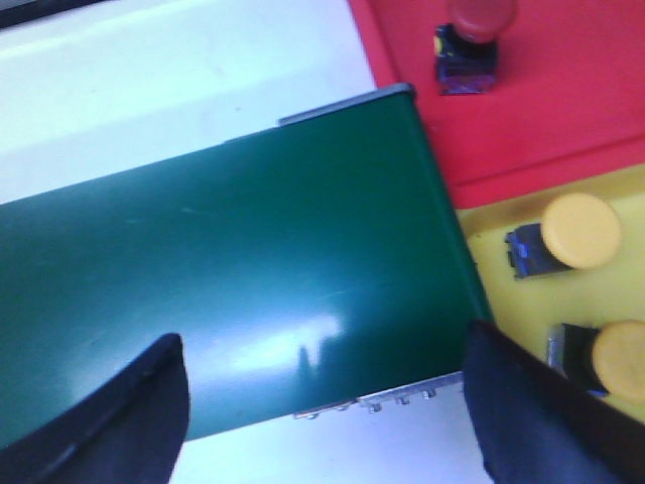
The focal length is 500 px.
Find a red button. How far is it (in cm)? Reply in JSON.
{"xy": [480, 20], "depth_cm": 27.4}
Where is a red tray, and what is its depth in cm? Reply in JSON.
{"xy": [560, 120], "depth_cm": 33.7}
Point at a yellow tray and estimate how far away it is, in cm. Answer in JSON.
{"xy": [603, 294], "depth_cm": 31.2}
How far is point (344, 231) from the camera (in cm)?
26.1
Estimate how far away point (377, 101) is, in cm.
27.5
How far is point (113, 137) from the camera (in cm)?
36.2
